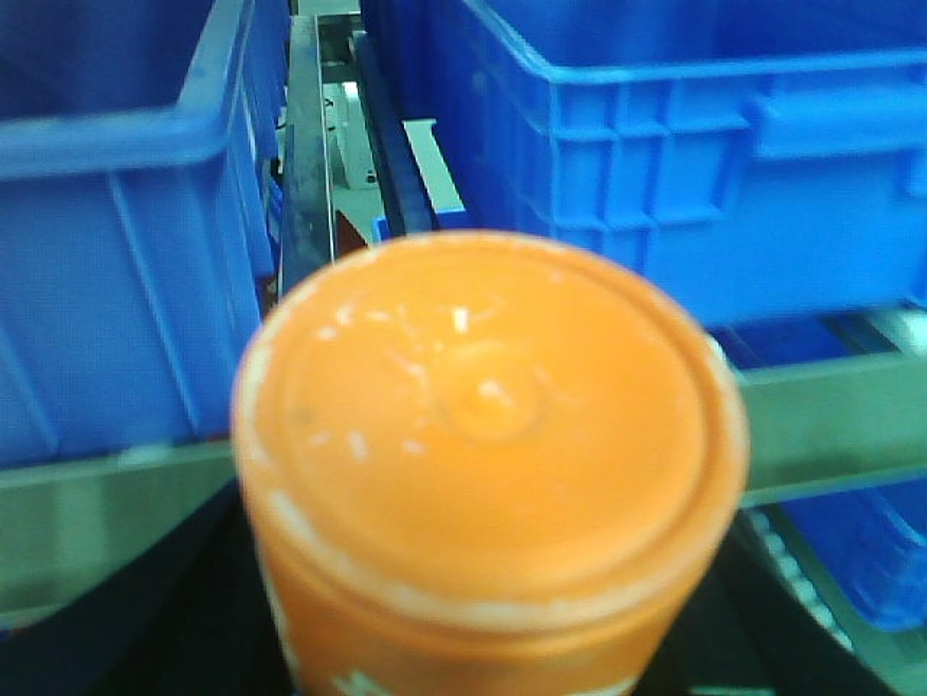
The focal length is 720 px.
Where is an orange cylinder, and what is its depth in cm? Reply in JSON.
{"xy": [485, 421], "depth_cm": 7.9}
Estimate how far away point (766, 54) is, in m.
0.678
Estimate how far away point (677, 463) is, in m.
0.076
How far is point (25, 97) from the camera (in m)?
0.643
